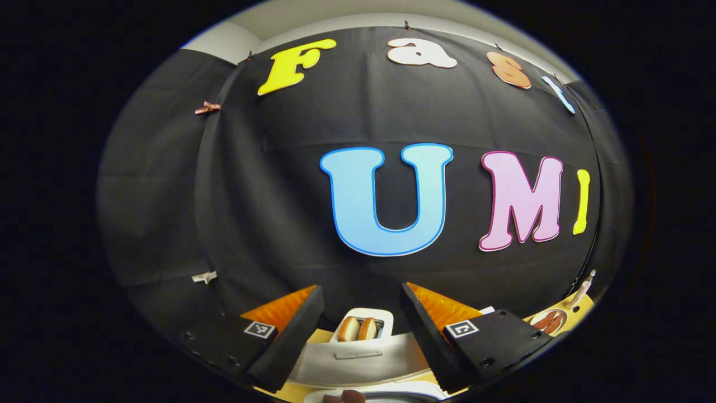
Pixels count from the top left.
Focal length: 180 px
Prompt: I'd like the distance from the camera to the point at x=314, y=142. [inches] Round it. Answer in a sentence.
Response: Along the camera's viewing axis, the point at x=314, y=142 is 16 inches out.

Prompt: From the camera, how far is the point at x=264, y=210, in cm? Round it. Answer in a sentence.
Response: The point at x=264, y=210 sits 46 centimeters from the camera.

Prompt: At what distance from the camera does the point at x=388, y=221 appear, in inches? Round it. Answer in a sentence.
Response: The z-distance from the camera to the point at x=388, y=221 is 16 inches.

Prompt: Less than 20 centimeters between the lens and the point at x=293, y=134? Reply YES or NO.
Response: NO

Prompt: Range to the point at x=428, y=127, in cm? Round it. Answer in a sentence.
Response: Along the camera's viewing axis, the point at x=428, y=127 is 37 centimeters out.

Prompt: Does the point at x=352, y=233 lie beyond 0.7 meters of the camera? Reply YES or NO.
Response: NO

